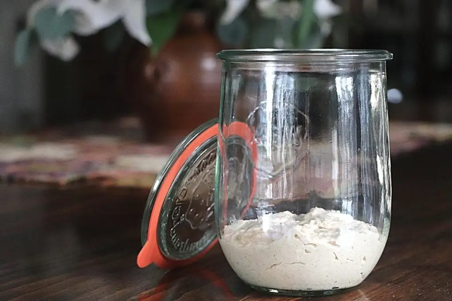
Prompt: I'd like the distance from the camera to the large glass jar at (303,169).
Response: I'd estimate 24.4in.

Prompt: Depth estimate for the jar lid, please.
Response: Its depth is about 26.4in.

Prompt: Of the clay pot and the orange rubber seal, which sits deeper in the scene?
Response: The farther one is the clay pot.

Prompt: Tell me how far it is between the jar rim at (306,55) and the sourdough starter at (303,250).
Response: The distance is about 4.6in.

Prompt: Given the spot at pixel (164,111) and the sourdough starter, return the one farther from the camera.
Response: The spot at pixel (164,111) is more distant.

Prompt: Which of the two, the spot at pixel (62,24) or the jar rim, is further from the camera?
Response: That would be the spot at pixel (62,24).

